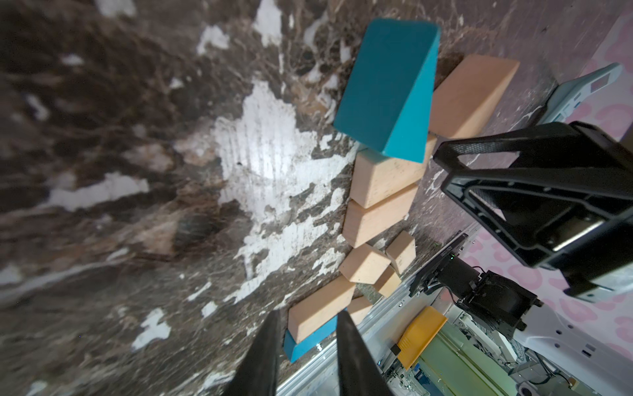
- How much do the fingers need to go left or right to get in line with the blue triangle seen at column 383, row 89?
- About 27 millimetres right.
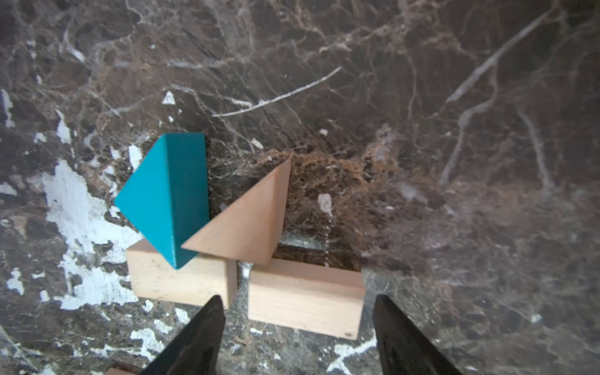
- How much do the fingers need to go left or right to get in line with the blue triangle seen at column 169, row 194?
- About 56 millimetres left.
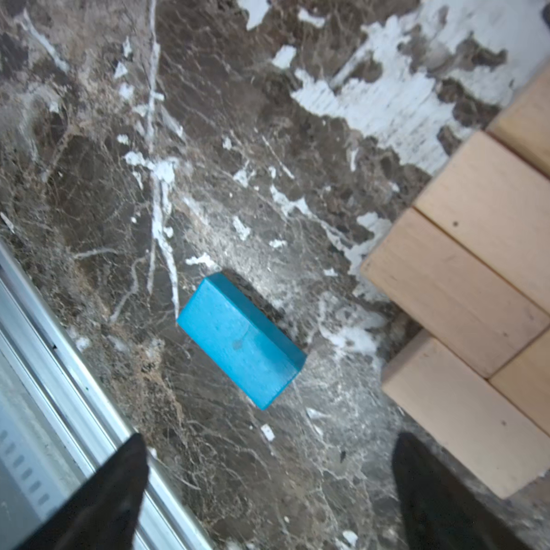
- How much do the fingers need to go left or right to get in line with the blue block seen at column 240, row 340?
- About 14 millimetres left.
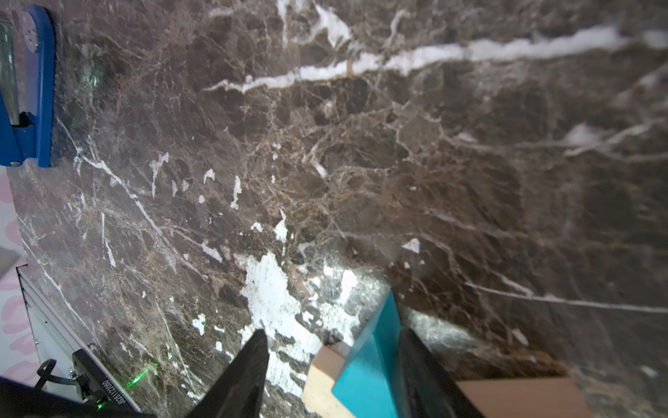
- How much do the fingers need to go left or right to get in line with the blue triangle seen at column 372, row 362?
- About 15 millimetres right.
